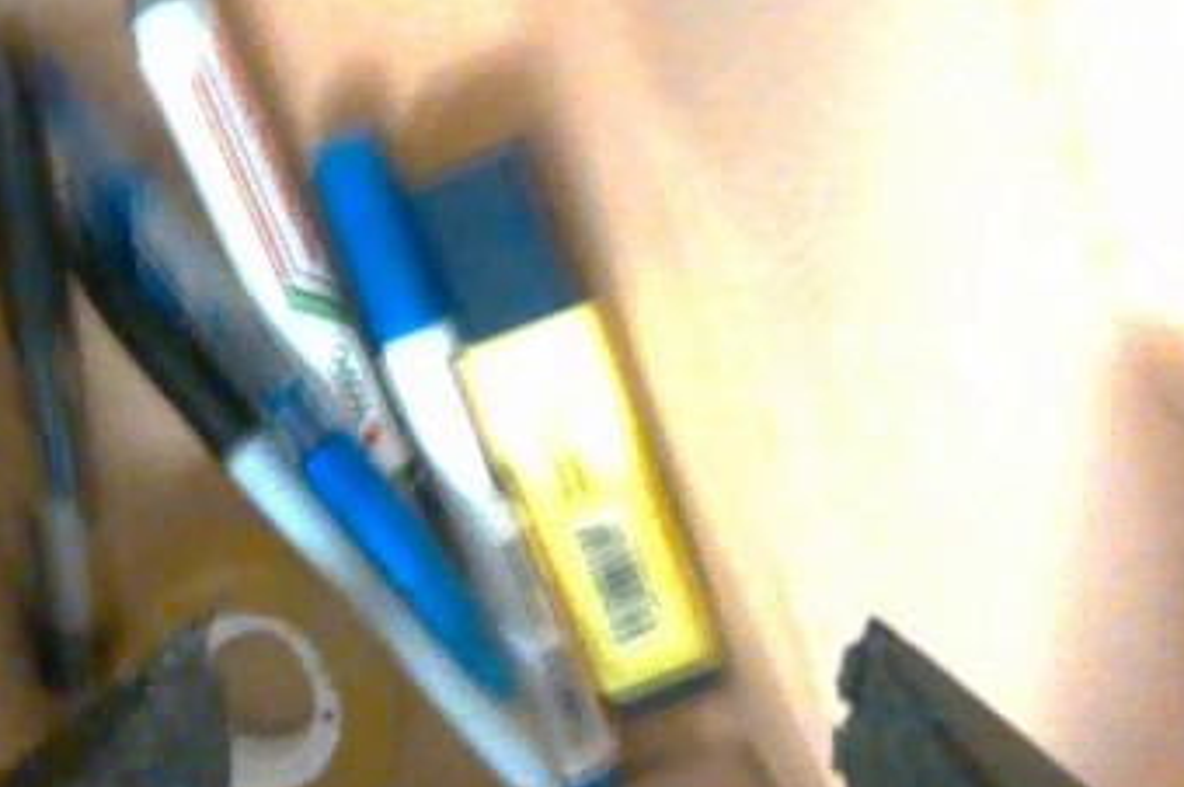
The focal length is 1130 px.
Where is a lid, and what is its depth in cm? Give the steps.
Position in the image: (478, 207)
Opposite edges: (462, 164), (525, 322)
Size in pixels = sqrt((525 - 462)^2 + (322 - 164)^2) = 170 px
Actual size: about 3.1 cm
Distance = focal length * actual size / size in pixels = 1130 * 3.1 / 170 = 20.6 cm
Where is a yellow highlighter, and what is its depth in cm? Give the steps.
Position in the image: (548, 402)
Opposite edges: (460, 165), (664, 699)
Size in pixels = sqrt((664 - 460)^2 + (699 - 165)^2) = 572 px
Actual size: about 11.2 cm
Distance = focal length * actual size / size in pixels = 1130 * 11.2 / 572 = 22.1 cm
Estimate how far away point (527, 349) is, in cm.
21.0
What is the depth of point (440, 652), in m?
0.211
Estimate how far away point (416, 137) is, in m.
0.217
